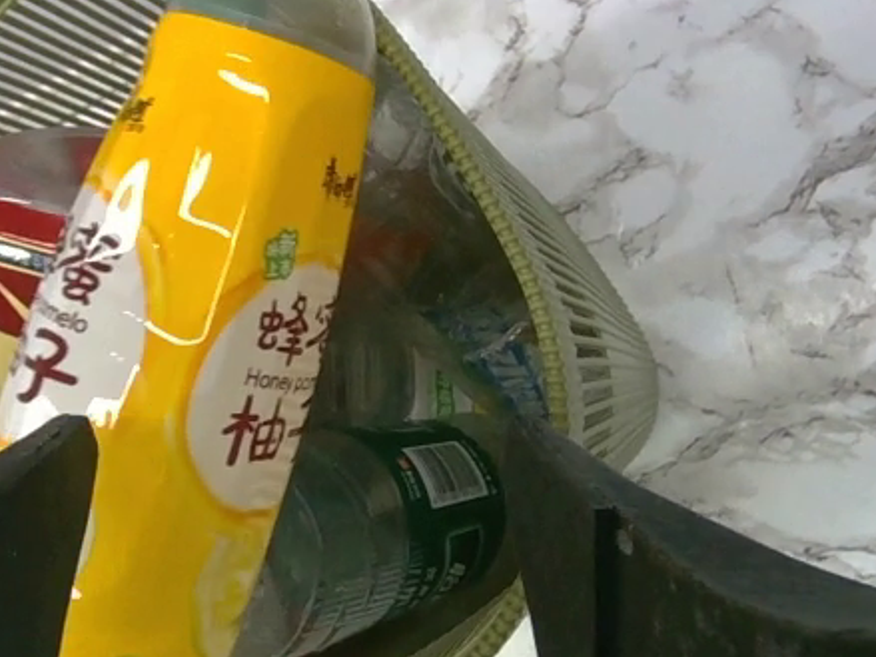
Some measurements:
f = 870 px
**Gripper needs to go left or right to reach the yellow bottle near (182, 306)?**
Left

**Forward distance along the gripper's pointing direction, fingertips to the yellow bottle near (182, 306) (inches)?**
1.0 in

